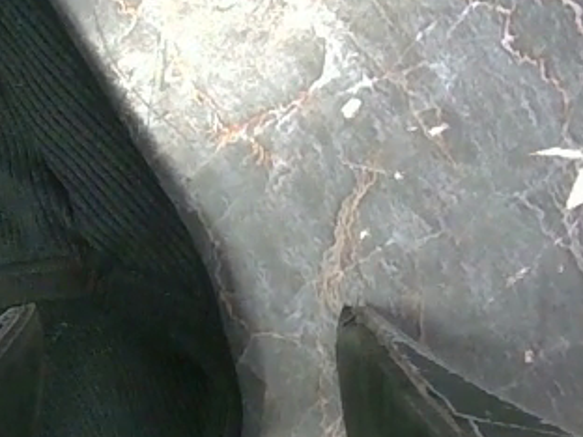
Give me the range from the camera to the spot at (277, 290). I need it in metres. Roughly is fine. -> About 0.16 m
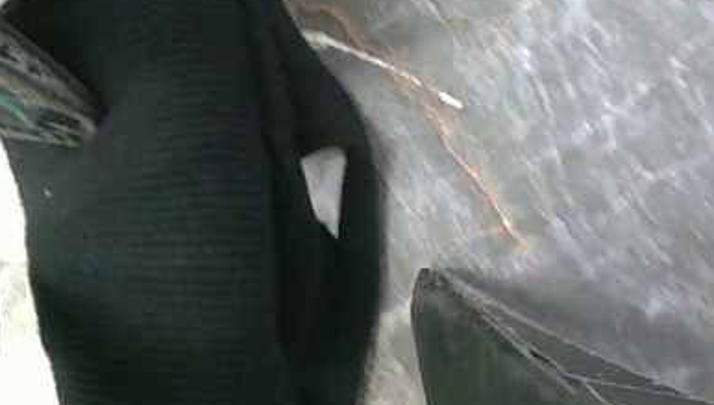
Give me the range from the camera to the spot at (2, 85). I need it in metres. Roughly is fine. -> About 0.12 m
